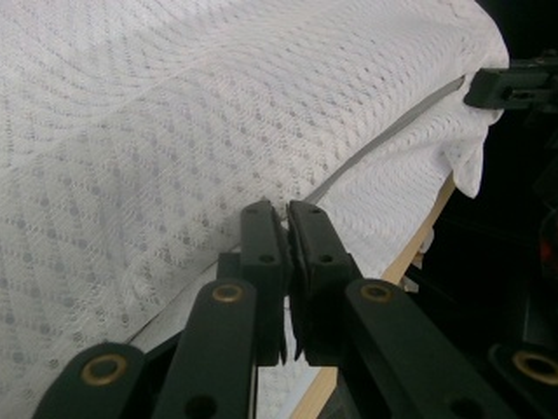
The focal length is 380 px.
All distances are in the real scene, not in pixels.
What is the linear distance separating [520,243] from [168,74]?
1.552ft

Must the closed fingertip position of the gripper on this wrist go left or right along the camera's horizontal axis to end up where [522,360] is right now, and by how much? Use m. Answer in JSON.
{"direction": "right", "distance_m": 0.038}

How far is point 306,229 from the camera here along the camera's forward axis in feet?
0.31

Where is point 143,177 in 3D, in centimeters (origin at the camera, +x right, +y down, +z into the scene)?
(-4.7, -1.1, 12.9)

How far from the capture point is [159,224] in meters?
0.13

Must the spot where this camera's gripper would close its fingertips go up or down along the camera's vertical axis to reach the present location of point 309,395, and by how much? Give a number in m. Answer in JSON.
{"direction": "down", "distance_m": 0.096}

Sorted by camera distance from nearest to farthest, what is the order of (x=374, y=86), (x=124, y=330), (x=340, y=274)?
(x=340, y=274) < (x=124, y=330) < (x=374, y=86)

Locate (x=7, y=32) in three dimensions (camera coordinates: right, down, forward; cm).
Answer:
(-8.6, -5.6, 11.2)

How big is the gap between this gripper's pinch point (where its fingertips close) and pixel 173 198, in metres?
0.04

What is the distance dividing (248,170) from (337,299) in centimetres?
5.9

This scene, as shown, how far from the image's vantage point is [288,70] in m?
0.15

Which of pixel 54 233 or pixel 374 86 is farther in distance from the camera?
pixel 374 86

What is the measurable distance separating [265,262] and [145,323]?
0.05 m

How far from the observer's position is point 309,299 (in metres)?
0.08

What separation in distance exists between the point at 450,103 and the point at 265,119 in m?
0.11

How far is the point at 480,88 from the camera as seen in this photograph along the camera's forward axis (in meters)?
0.20

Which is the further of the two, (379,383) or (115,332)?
(115,332)

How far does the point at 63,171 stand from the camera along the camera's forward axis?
0.12 metres

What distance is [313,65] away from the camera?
6.15 inches

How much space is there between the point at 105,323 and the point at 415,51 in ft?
0.54

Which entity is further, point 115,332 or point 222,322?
point 115,332

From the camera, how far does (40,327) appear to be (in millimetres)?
113

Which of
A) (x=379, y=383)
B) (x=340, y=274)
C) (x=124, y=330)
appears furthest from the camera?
(x=124, y=330)

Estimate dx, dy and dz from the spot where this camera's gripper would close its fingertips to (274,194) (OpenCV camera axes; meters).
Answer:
(-0.001, -0.012, 0.010)

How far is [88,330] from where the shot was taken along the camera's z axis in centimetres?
11.8

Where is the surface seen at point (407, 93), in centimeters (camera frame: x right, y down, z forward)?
(5.3, -4.9, 16.4)

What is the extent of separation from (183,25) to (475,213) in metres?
0.46
